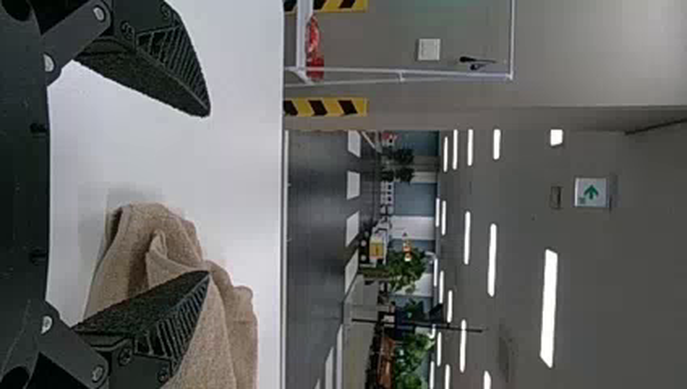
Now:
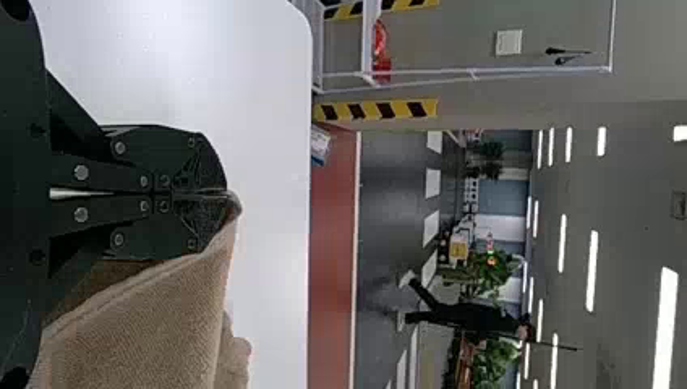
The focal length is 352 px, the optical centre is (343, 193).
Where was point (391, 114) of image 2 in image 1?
[323, 111]
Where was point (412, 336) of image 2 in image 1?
[337, 336]
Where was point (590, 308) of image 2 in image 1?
[491, 292]
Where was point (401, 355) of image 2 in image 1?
[328, 355]
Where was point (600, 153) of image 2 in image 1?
[496, 156]
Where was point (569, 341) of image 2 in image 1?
[475, 324]
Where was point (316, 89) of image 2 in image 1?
hidden
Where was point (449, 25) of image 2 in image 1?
[377, 29]
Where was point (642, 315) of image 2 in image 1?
[532, 293]
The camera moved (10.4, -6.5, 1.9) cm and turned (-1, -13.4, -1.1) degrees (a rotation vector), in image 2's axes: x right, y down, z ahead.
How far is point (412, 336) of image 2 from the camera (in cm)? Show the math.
Match in image 1: (337, 336)
Lens distortion: small
Corrected for the turn = (337, 336) rotated by (1, 13.4, 1.1) degrees = (418, 333)
Disparity in x = 418 - 412 = 6 px, too small to triangulate
Depth ≈ 594.4 cm
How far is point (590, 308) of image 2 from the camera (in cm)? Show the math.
Match in image 1: (491, 292)
Lens distortion: small
Corrected for the turn = (491, 292) rotated by (1, 13.4, 1.1) degrees = (597, 303)
Disparity in x = 597 - 590 = 7 px, too small to triangulate
Depth ≈ 539.1 cm
